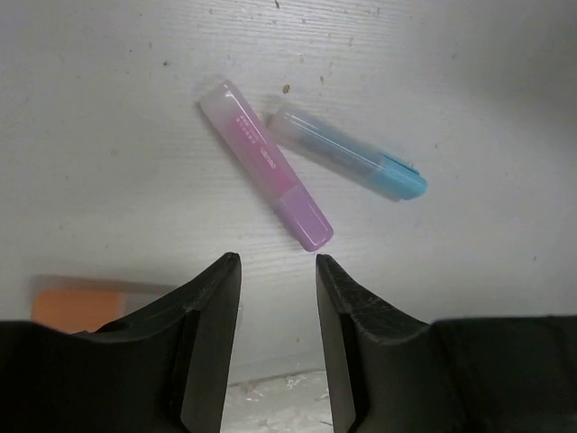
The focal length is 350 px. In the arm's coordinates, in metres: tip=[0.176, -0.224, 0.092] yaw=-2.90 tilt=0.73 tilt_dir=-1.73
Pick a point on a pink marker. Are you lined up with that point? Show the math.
Pink marker: at (267, 162)
Going straight down, the gripper lands at: (238, 218)
Gap right in the picture ≈ 0.018 m
Gap up in the picture ≈ 0.035 m
Picture right, in the arm's axes = (cos(yaw), sin(yaw)) = (cos(-2.90), sin(-2.90)) = (-0.971, -0.239)
Picture up, in the arm's axes = (-sin(yaw), cos(yaw)) = (0.239, -0.971)
Move = gap right × picture right + gap up × picture up = 0.018 × (-0.971, -0.239) + 0.035 × (0.239, -0.971) = (-0.009, -0.038) m
New position = tip + move = (0.176, -0.224) + (-0.009, -0.038) = (0.167, -0.262) m
Length of the move = √((-0.009)² + (-0.038)²) = 0.039 m
Lined up (within 0.02 m)? 0.039 ≥ 0.02, so no
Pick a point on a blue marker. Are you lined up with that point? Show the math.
Blue marker: at (346, 152)
Going straight down, the gripper lands at: (238, 218)
Gap right in the picture ≈ 0.074 m
Gap up in the picture ≈ 0.041 m
Picture right, in the arm's axes = (cos(yaw), sin(yaw)) = (cos(-2.90), sin(-2.90)) = (-0.971, -0.239)
Picture up, in the arm's axes = (-sin(yaw), cos(yaw)) = (0.239, -0.971)
Move = gap right × picture right + gap up × picture up = 0.074 × (-0.971, -0.239) + 0.041 × (0.239, -0.971) = (-0.062, -0.057) m
New position = tip + move = (0.176, -0.224) + (-0.062, -0.057) = (0.114, -0.281) m
Length of the move = √((-0.062)² + (-0.057)²) = 0.084 m
Lined up (within 0.02 m)? 0.084 ≥ 0.02, so no
